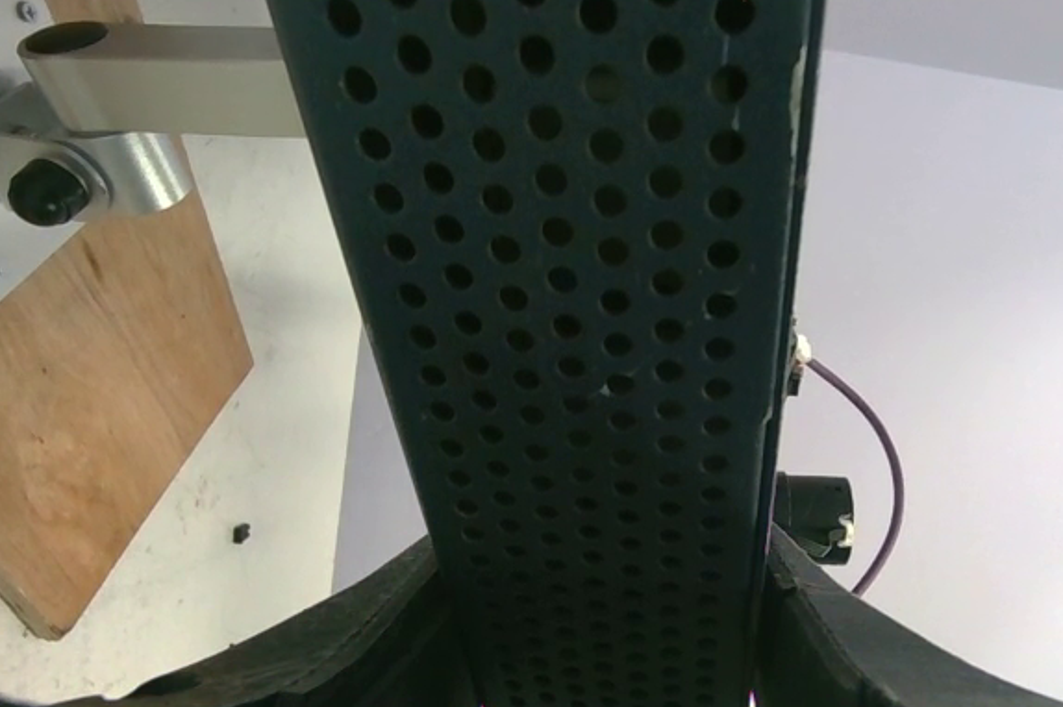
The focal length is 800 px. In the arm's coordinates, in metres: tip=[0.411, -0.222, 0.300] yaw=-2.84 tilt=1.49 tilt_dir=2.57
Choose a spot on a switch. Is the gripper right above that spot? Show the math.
Switch: at (600, 358)
Going straight down, the gripper lands: left of the picture
Gap right in the picture ≈ 0.036 m
Gap up in the picture ≈ 0.053 m
Picture right, in the arm's axes = (cos(yaw), sin(yaw)) = (cos(-2.84), sin(-2.84)) = (-0.955, -0.297)
Picture up, in the arm's axes = (-sin(yaw), cos(yaw)) = (0.297, -0.955)
Move = gap right * picture right + gap up * picture up = 0.036 * (-0.955, -0.297) + 0.053 * (0.297, -0.955) = (-0.019, -0.061) m
Goal = tip + move = (0.411, -0.222) + (-0.019, -0.061) = (0.392, -0.283) m
Length of the move = sqrt((-0.019)^2 + (-0.061)^2) = 0.064 m
Lined up (within 0.02 m)? 0.064 >= 0.02, so no
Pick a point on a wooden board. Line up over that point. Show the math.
Wooden board: at (26, 413)
Going straight down, the gripper lands: left of the picture
Gap right in the picture ≈ -0.044 m, after correcting for the viewing angle (in raw pixels, the point is right of the landing spot)
Gap up in the picture ≈ -0.211 m
Picture right, in the arm's axes = (cos(yaw), sin(yaw)) = (cos(-2.84), sin(-2.84)) = (-0.955, -0.297)
Picture up, in the arm's axes = (-sin(yaw), cos(yaw)) = (0.297, -0.955)
Move = gap right * picture right + gap up * picture up = -0.044 * (-0.955, -0.297) + (-0.211) * (0.297, -0.955) = (-0.021, 0.215) m
Goal = tip + move = (0.411, -0.222) + (-0.021, 0.215) = (0.390, -0.007) m
Length of the move = sqrt((-0.021)^2 + 0.215^2) = 0.216 m
Already lined up (within 0.02 m)? 0.216 >= 0.02, so no
